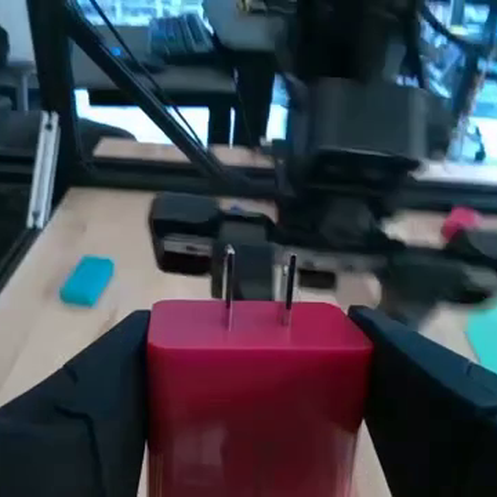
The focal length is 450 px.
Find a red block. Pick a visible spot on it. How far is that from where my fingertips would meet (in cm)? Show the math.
Where the fingertips would meet: at (260, 324), depth ~ 10.9 cm
Red block: at (258, 384), depth ~ 8.4 cm
Forward = object depth - fingertip depth = 8.4 - 10.9 = -2.5 cm
Right of the fingertips ~ -0.3 cm
Down from the fingertips ~ 0.7 cm
Straight-line distance = sqrt(forward**2 + right**2 + down**2) = sqrt((-2.5)**2 + (-0.3)**2 + 0.7**2) = 2.6 cm
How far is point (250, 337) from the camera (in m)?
0.087
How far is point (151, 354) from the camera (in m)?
0.084
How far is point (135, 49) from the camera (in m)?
0.991
